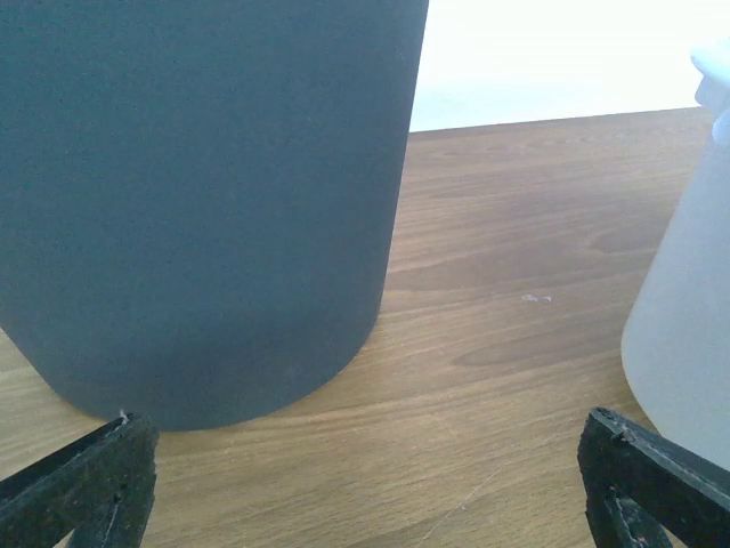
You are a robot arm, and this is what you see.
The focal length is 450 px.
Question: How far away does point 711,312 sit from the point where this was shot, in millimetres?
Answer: 156

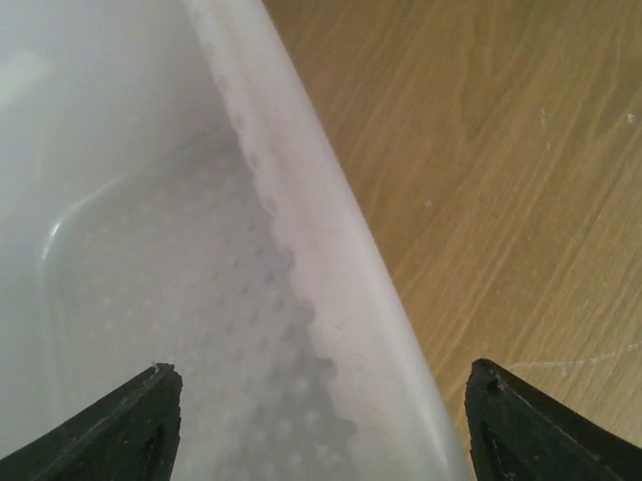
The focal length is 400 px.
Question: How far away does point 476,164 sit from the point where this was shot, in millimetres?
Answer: 216

